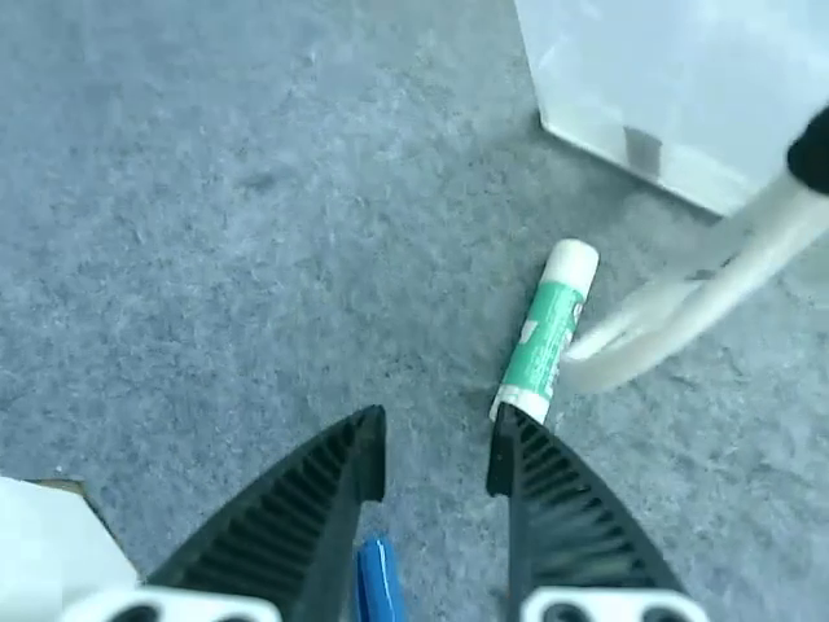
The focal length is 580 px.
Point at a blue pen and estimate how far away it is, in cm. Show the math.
Pixel: (377, 585)
Edge pixels: (358, 578), (398, 578)
Apparent size = 398 − 358 = 40 px
Physical size ≈ 1.3 cm
Depth = focal length × physical size ÷ apparent size = 580 × 1.3 ÷ 40 = 18.9 cm
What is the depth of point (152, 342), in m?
0.241
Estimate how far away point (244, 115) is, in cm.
29.2
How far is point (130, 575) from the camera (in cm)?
19.7
